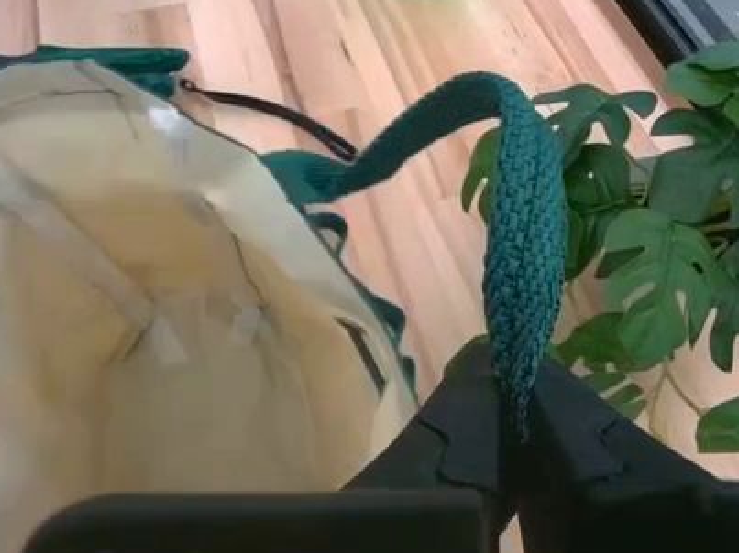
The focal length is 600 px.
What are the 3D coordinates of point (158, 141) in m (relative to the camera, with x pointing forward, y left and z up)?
(0.202, 0.067, 0.044)

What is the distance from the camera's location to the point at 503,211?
94 mm

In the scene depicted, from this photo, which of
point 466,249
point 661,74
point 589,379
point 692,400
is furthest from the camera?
point 661,74

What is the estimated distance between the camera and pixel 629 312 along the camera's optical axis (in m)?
0.196

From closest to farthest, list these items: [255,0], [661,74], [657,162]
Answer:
[657,162] → [661,74] → [255,0]

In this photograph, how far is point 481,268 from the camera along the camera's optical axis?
31.4 cm

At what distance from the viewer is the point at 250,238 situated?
19.0 centimetres

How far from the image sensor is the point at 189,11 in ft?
1.357

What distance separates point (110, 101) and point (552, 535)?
0.190 meters

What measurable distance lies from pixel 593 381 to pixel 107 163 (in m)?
0.196

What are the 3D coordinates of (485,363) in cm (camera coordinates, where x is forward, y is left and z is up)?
(9.3, -1.8, -1.4)

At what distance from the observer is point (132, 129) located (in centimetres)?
20.2

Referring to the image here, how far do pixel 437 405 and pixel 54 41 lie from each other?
1.379 feet

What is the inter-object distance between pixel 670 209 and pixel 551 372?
0.150 m

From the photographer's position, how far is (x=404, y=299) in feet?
1.009

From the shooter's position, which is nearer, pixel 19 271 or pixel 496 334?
pixel 496 334

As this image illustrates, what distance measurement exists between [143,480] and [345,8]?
0.319 metres

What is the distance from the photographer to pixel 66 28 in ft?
1.338

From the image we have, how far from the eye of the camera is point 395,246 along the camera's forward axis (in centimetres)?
32.2

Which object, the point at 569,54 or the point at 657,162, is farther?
the point at 569,54

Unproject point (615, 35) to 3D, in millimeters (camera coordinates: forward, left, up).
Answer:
(394, -172, 169)

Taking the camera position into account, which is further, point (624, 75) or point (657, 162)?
point (624, 75)

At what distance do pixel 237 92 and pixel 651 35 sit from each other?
280 millimetres
